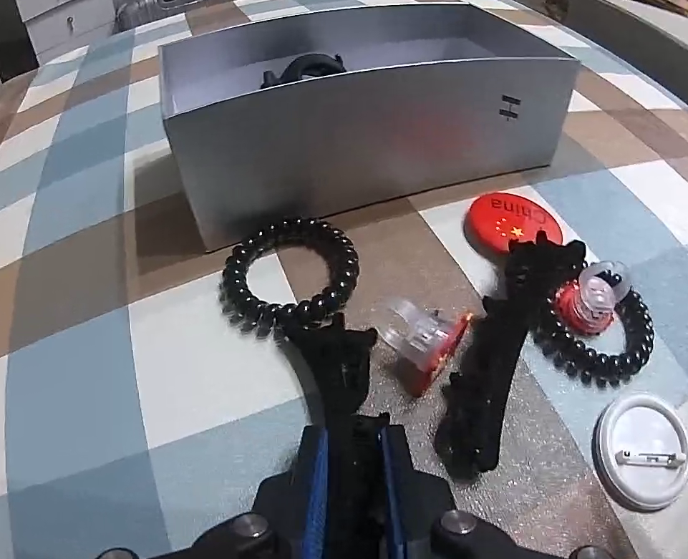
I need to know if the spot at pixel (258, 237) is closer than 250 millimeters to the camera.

Yes.

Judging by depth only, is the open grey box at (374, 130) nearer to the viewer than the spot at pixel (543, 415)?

No.

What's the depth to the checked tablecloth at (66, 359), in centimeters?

The camera is 15 centimeters from the checked tablecloth at (66, 359).

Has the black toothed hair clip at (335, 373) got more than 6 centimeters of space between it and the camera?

Yes.

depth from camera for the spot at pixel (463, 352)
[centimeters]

14 centimeters from the camera.

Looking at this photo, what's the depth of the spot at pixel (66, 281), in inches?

The depth is 7 inches.

